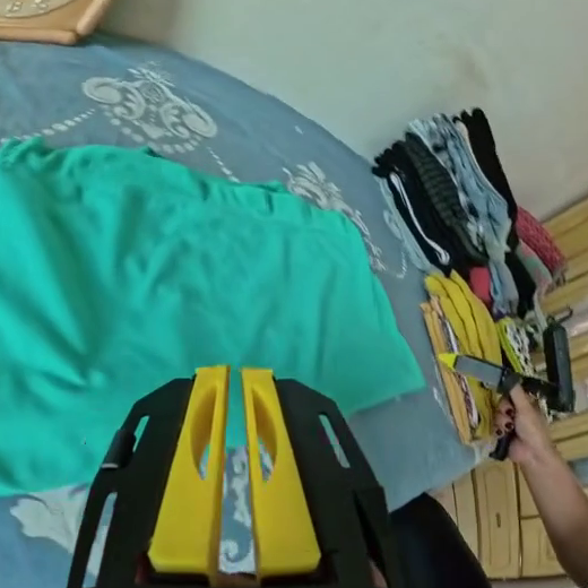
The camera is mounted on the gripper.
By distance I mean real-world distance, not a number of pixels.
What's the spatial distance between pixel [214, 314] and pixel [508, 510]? 92.8in
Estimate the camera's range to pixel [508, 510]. 60.5in
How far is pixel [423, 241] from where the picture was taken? 41.7in
